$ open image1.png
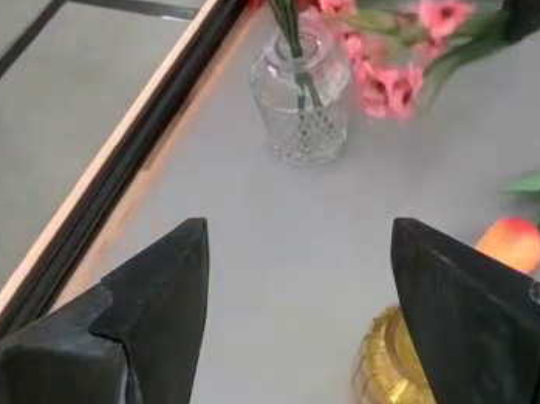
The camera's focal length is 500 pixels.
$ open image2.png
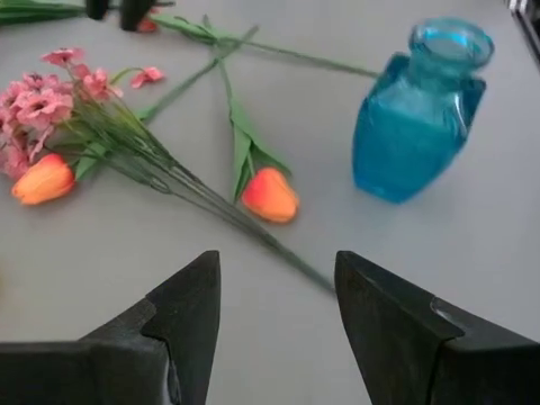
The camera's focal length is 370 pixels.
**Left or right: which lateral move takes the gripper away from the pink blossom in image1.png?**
left

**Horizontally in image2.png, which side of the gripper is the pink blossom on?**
left

